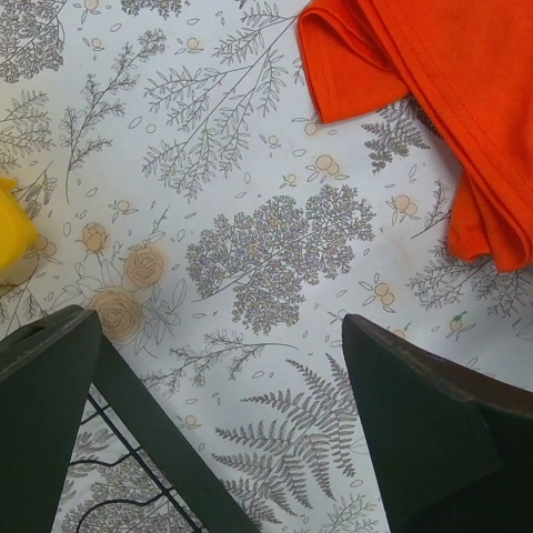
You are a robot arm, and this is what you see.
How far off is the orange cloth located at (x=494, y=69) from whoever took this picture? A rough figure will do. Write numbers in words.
Two hundred sixty-one millimetres.
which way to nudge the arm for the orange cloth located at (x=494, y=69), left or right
Right.
